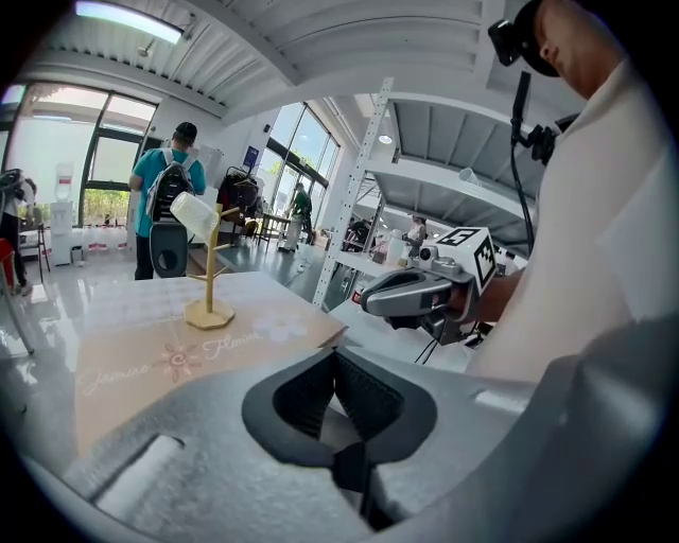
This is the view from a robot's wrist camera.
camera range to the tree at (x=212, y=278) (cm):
41
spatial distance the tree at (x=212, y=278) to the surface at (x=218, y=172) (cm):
354
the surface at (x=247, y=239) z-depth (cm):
377
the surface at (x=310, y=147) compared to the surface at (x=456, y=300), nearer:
surface at (x=456, y=300)
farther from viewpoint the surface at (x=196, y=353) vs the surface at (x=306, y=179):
surface at (x=306, y=179)
